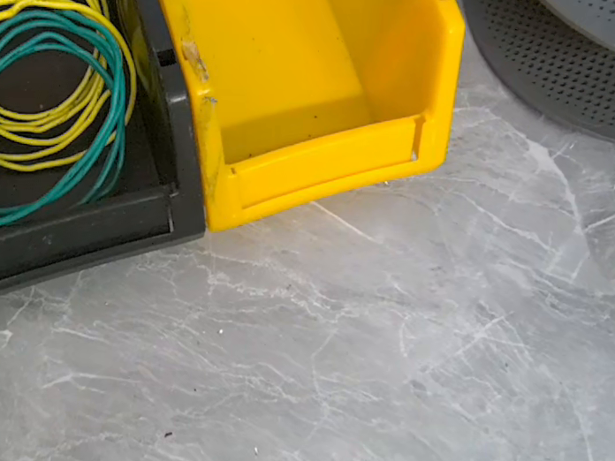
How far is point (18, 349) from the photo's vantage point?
25.6 centimetres

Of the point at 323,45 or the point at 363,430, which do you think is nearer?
the point at 363,430

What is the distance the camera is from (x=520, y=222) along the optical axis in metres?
0.341

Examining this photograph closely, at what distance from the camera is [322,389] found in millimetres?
289

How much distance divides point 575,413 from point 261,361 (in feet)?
0.507

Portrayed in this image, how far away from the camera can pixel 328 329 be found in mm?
298

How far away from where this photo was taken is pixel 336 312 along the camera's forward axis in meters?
0.301

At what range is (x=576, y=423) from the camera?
318mm

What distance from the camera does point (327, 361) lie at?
11.54 inches

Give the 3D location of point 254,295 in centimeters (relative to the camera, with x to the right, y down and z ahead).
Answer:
(-2.8, 3.0, 29.2)

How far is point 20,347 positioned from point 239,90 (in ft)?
0.541

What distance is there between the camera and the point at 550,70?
0.359 meters

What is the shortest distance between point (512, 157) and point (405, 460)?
16.3 centimetres

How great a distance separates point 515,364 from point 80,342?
0.212m

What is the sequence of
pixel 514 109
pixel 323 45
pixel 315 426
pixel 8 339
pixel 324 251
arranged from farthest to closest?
pixel 514 109 → pixel 323 45 → pixel 324 251 → pixel 315 426 → pixel 8 339

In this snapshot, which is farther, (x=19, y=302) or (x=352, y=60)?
(x=352, y=60)

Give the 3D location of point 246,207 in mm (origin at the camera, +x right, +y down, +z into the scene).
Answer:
(-29, -10, 266)

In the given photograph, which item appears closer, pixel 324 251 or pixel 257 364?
pixel 257 364

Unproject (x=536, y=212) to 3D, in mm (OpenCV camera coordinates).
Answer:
(117, -9, 344)

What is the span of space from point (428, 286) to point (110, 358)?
162 millimetres

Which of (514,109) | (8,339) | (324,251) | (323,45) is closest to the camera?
(8,339)

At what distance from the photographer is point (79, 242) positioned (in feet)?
0.792

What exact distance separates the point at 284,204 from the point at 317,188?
1.7 centimetres
